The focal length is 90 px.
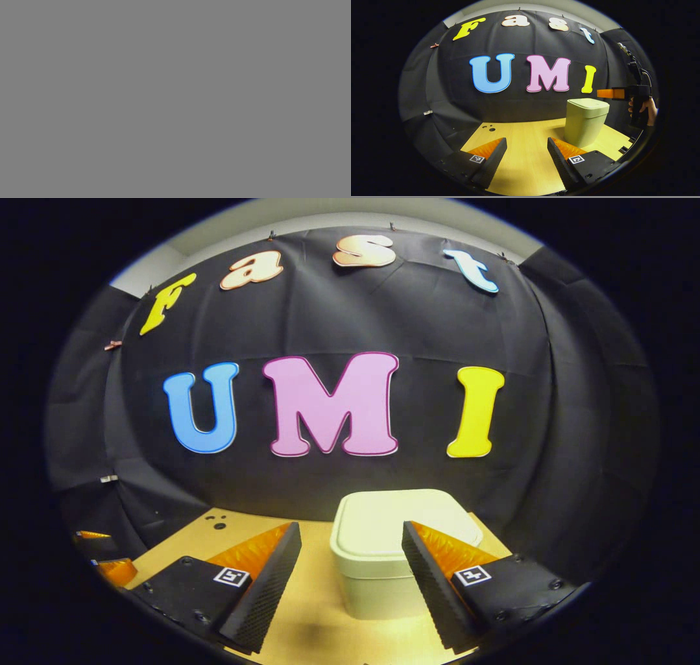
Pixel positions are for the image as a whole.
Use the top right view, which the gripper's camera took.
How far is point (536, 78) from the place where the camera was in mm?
604

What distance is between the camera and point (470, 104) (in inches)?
24.27

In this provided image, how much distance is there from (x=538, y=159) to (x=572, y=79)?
2.221ft

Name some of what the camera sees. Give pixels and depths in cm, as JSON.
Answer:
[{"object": "pale wooden tabletop", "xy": [525, 141], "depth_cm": 50.4}, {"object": "sage-green plastic garbage bin", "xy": [584, 124], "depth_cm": 31.8}]

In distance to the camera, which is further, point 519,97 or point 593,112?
point 519,97

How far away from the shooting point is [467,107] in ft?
2.036

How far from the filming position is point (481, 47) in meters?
0.484

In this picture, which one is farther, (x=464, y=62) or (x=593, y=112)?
(x=464, y=62)

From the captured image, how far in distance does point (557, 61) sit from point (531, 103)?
0.421 meters

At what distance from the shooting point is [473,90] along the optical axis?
0.579 m

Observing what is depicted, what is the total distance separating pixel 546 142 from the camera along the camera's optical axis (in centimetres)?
47.9

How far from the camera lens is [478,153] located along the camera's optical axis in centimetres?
8.2

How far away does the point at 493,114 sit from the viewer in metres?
0.693

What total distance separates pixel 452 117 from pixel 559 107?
0.963m

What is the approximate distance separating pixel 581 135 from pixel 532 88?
47.9 cm

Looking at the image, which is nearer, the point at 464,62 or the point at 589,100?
the point at 589,100

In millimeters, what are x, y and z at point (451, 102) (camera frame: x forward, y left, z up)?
(566, 656, -19)

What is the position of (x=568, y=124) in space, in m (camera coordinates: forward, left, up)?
(0.460, -0.251, -0.162)
